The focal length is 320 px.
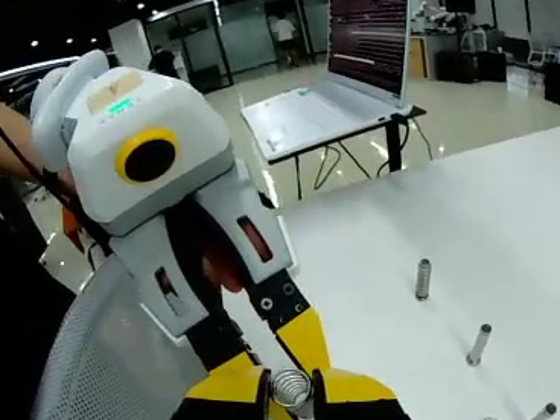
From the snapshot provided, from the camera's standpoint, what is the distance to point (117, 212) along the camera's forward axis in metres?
0.133

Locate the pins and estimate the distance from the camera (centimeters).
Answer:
(478, 344), 24.2 centimeters

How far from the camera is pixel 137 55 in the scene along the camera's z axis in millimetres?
4971

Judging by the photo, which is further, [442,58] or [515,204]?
[442,58]

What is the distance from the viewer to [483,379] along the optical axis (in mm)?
240

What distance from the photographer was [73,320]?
22.9cm

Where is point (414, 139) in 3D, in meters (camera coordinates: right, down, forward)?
(1.258, -0.680, 2.799)

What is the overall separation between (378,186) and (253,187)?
47.4 cm

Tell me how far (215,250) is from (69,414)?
0.626ft

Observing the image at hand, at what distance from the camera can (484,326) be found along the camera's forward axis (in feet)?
0.773

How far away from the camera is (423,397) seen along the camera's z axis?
24.7cm

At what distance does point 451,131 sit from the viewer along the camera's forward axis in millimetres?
2683

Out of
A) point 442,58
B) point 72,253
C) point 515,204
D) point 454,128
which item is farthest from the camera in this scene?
point 442,58

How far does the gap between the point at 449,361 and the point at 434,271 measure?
136 mm

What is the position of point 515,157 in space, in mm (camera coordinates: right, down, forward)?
(520, -127, 572)

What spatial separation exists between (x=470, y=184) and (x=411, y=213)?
156mm

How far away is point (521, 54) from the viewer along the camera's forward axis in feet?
11.760

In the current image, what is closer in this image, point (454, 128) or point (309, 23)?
point (454, 128)
